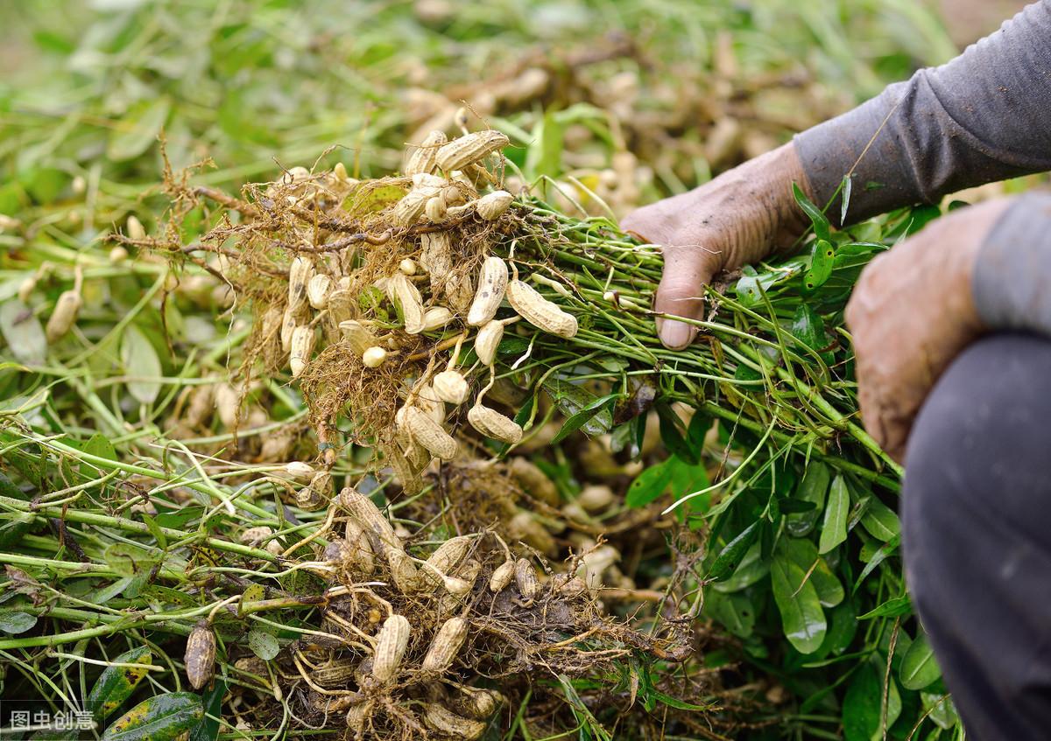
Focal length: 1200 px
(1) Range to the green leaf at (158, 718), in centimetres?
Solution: 58.0
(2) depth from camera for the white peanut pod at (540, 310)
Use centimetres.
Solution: 59.5
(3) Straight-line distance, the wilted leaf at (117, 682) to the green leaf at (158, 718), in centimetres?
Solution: 2.9
